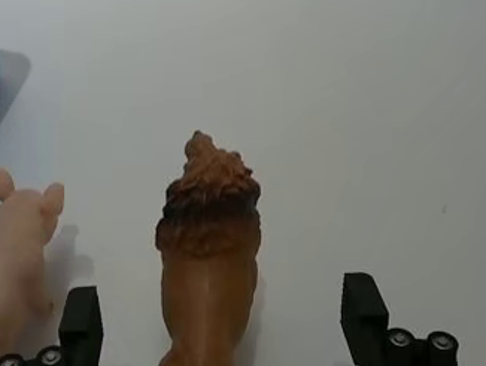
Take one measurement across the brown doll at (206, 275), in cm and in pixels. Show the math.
Real size ≈ 3.0 cm
Edges: (163, 275), (257, 275)
Size in pixels = 257 − 163 = 94 px
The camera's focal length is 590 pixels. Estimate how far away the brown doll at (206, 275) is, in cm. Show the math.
Depth = focal length × real size / size in pixels = 590 × 3.0 / 94 = 18.8 cm
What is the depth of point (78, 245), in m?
0.242
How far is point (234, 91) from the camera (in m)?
0.307
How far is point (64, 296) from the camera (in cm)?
22.5
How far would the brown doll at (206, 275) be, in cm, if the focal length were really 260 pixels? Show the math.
Depth = focal length × real size / size in pixels = 260 × 3.0 / 94 = 8.3 cm
